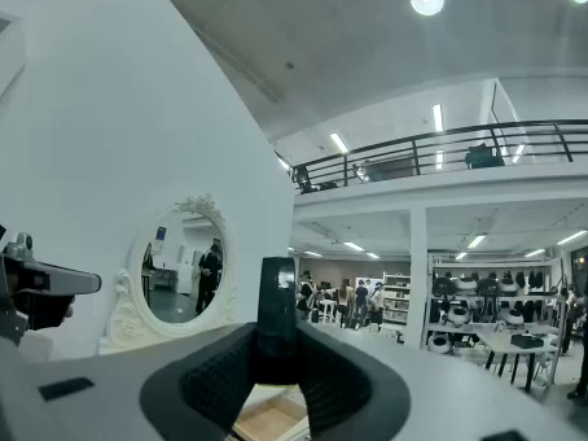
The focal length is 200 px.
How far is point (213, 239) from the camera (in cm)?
107.8
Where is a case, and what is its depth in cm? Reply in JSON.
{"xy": [276, 293], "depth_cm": 10.6}
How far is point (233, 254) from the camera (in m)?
1.110
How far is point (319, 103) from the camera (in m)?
4.073
